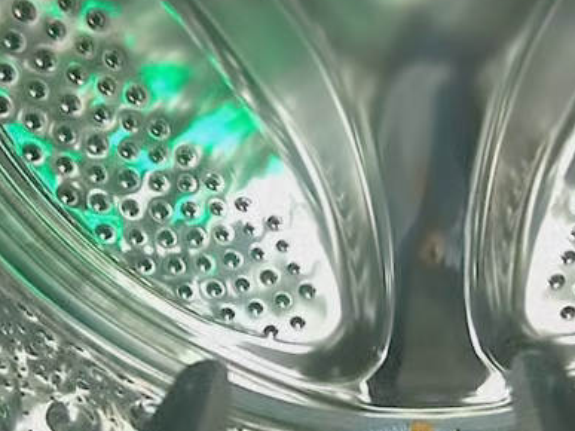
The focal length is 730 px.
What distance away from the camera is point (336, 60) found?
31.6 cm

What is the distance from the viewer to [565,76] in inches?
12.42

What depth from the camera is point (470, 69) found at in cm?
31.0

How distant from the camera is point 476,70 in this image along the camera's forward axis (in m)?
0.31

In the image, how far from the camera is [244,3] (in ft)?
1.04
